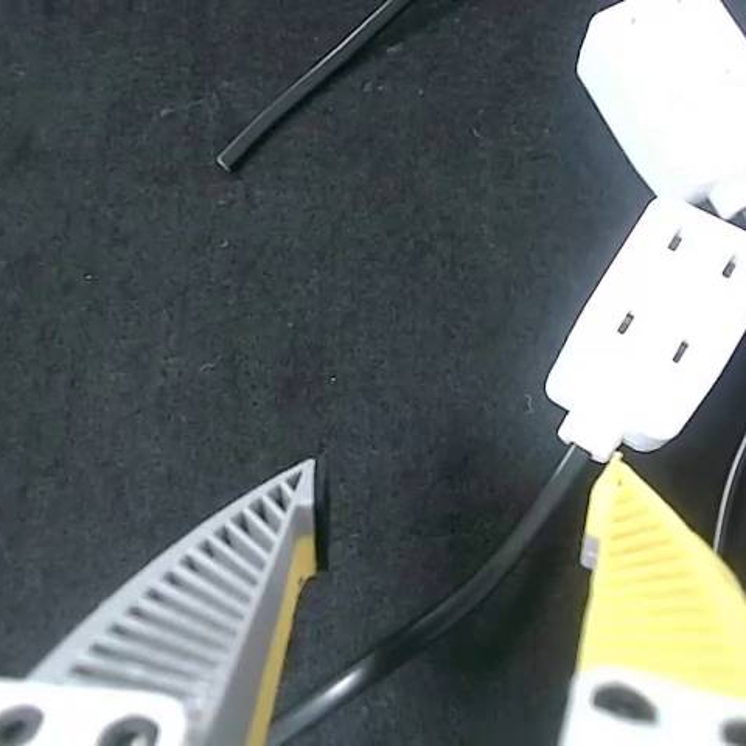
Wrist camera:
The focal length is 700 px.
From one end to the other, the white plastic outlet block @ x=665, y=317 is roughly six centimetres.
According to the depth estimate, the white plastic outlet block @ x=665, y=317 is fifteen centimetres from the camera.
